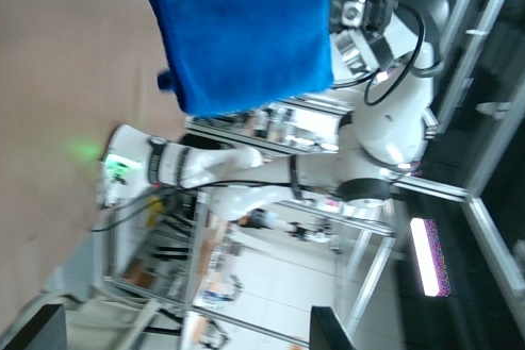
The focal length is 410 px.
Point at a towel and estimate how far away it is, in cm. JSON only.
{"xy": [238, 4], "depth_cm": 22.8}
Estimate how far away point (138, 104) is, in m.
1.201
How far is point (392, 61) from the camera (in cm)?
61.5
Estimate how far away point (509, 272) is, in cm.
118.7
